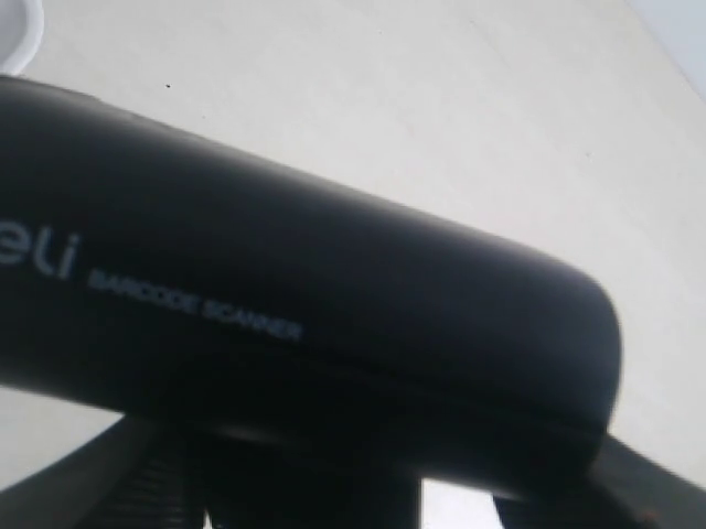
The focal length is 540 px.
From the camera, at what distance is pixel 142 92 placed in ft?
0.84

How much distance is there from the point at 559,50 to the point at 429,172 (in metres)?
0.16

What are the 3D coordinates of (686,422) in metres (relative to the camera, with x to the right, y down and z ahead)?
(0.257, 0.138, 0.420)

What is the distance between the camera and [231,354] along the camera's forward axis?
0.06 metres

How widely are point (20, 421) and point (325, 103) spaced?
208 mm

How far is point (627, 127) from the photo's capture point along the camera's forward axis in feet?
1.42

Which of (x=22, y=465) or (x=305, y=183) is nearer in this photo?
(x=305, y=183)

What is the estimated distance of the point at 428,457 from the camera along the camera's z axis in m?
0.07

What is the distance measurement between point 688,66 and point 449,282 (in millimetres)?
506

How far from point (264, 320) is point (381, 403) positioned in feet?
0.06

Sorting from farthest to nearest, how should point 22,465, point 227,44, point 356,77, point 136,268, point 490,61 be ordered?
point 490,61 → point 356,77 → point 227,44 → point 22,465 → point 136,268

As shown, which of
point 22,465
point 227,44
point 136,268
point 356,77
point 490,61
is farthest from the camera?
point 490,61

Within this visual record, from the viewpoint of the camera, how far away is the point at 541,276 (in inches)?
2.91

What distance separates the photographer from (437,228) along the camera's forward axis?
0.07 m

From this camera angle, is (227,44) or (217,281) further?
(227,44)

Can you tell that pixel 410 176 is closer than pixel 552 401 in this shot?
No

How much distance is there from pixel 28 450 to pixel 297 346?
8.20 inches

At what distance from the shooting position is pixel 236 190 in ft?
0.21

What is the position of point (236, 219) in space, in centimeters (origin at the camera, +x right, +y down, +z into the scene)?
(-1.3, -0.3, 6.2)

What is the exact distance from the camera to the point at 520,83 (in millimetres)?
380

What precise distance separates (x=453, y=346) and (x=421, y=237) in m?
0.01

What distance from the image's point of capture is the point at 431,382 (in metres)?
0.07

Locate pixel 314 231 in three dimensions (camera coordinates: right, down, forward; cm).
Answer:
(-0.4, -0.1, 6.4)
